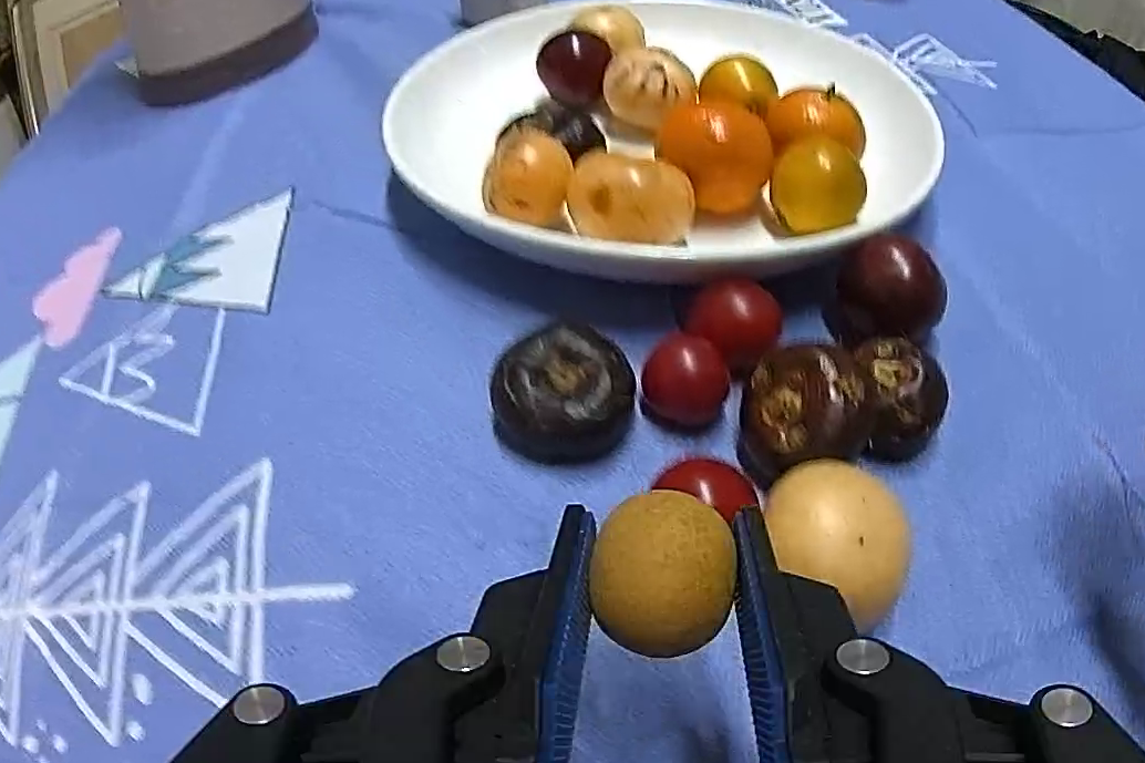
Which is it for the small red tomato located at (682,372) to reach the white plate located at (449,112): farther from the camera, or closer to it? farther
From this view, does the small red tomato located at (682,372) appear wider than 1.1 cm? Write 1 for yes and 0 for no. 1
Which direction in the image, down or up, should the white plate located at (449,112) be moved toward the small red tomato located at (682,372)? down
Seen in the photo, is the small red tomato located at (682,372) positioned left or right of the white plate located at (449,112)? right
